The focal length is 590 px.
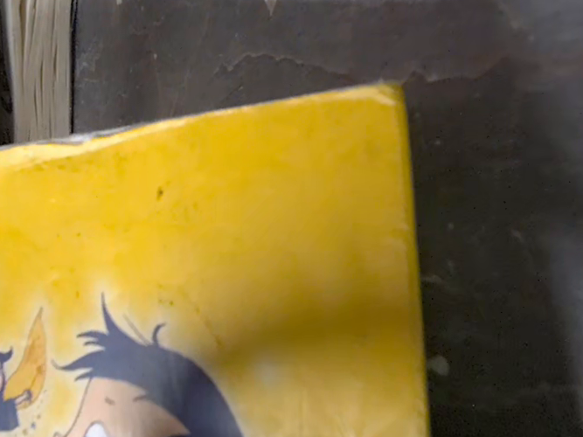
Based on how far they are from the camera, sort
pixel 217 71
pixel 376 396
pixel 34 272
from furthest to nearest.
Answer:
pixel 217 71 → pixel 34 272 → pixel 376 396

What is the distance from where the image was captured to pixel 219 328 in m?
0.09

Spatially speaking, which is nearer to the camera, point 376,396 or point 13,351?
point 376,396

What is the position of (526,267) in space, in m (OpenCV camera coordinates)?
(0.034, 0.006, 0.089)

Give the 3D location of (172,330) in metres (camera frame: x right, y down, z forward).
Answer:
(-0.020, 0.017, 0.098)

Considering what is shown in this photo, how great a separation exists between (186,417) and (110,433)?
0.02m

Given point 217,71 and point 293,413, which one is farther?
point 217,71

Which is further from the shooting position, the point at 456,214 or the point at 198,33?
the point at 198,33

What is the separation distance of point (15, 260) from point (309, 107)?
6.9 centimetres

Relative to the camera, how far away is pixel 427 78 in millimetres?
97

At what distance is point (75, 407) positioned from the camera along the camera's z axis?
0.11 m

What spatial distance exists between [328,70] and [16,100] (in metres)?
0.14

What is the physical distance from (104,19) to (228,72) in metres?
0.07

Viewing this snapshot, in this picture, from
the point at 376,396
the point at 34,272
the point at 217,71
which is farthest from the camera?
the point at 217,71

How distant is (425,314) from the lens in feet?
0.34

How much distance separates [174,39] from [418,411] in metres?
0.11

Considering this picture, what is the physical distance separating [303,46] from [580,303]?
6.7 centimetres

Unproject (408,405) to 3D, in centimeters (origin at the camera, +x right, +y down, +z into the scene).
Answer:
(1.5, 2.3, 8.1)

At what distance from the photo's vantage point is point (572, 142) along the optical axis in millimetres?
82

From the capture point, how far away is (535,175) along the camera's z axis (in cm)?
8.6

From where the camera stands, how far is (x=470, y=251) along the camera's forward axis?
0.314ft

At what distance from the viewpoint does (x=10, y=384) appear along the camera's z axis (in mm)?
117

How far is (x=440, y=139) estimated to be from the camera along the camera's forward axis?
0.10m
